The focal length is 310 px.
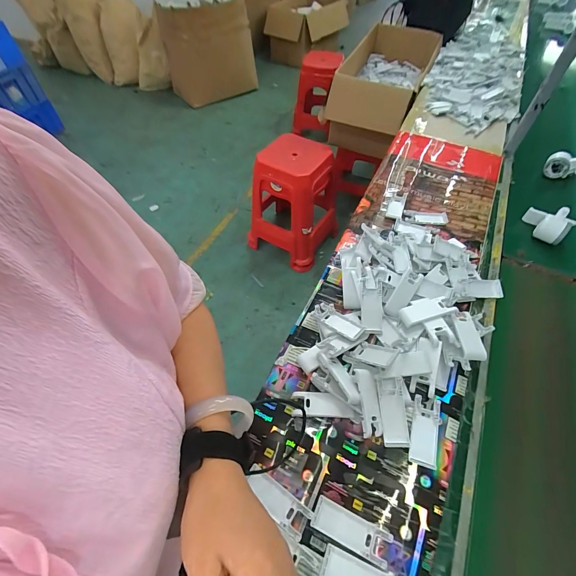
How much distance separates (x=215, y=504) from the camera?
0.726ft

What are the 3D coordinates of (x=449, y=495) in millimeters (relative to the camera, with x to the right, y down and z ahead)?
(232, 298, 445)

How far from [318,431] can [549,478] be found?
463mm

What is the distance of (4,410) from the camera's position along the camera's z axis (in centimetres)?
15.3

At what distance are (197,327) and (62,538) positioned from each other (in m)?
0.185

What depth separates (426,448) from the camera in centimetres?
47.1

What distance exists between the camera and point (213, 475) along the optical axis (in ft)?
0.782

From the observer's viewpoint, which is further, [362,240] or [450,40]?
[450,40]

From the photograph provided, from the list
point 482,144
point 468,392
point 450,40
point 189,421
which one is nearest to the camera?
point 189,421

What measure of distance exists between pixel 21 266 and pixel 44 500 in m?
0.124

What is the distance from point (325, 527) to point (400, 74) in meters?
1.721

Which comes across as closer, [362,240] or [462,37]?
[362,240]

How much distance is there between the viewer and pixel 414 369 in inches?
20.30

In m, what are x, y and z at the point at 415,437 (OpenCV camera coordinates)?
(0.199, 0.233, 0.484)

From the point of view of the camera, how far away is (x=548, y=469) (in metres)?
0.585

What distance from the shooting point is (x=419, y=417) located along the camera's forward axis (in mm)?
503

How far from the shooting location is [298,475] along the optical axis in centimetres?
46.4

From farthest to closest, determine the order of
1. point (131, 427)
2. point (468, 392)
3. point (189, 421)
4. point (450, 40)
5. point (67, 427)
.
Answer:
point (450, 40), point (468, 392), point (189, 421), point (131, 427), point (67, 427)

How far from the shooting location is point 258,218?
158.1 centimetres

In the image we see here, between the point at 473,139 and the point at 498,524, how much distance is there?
100.3 cm

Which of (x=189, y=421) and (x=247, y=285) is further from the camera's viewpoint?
(x=247, y=285)

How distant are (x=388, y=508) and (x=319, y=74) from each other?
2330 mm

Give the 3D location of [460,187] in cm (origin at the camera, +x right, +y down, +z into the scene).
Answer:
(46.7, -27.3, 83.9)
